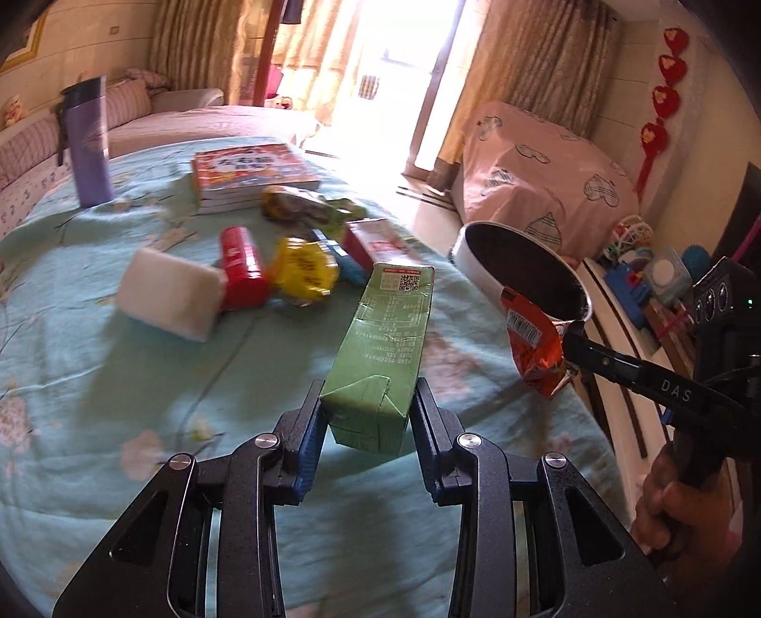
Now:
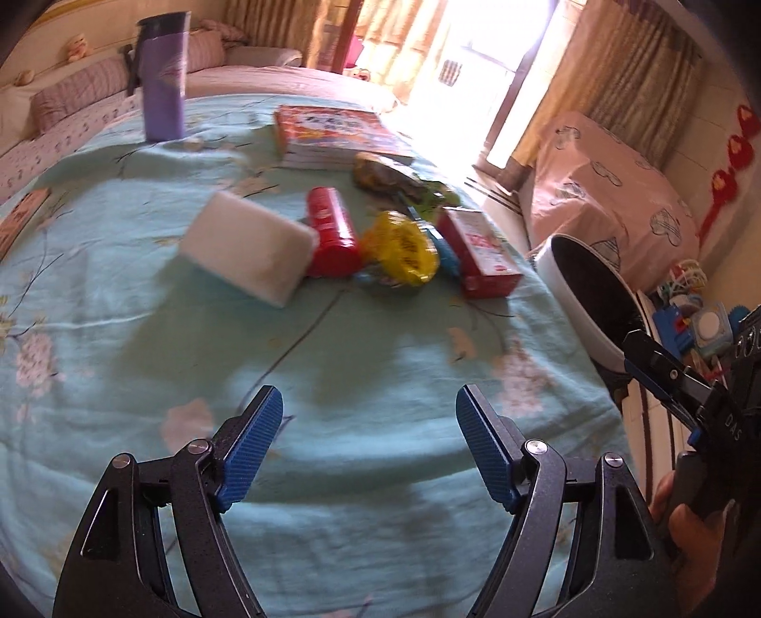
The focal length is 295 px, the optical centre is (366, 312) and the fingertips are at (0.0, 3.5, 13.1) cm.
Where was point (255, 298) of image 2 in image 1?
[182, 338]
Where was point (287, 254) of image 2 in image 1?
[200, 295]
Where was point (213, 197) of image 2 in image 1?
[136, 255]
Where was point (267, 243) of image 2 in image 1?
[182, 289]
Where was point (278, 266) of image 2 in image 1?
[194, 307]
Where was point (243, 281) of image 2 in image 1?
[168, 325]
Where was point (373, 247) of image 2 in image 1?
[275, 273]
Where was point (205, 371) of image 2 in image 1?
[149, 406]
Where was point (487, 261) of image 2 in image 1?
[389, 263]
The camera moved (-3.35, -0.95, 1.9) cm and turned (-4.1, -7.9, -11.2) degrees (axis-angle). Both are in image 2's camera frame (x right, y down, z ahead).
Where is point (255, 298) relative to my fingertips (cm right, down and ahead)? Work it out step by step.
Same point in image 1: (182, 338)
Lens distortion: too large to triangulate
Depth: about 17.9 cm
Right of the camera: about -7.1 cm
Down from the camera: about -0.9 cm
From the fingertips = (right, down, depth) - fingertips = (-7.1, -0.9, 17.9) - (0.0, 3.5, 13.1) = (-7.1, -4.4, 4.8) cm
Between the fingers? no
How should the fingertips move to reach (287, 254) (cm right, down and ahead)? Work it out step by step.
Same point in image 1: (200, 295)
Lens distortion: too large to triangulate
Depth: about 16.2 cm
Right of the camera: about -4.5 cm
Down from the camera: about -3.3 cm
From the fingertips = (right, down, depth) - fingertips = (-4.5, -3.3, 16.2) - (0.0, 3.5, 13.1) = (-4.5, -6.8, 3.1) cm
Between the fingers? no
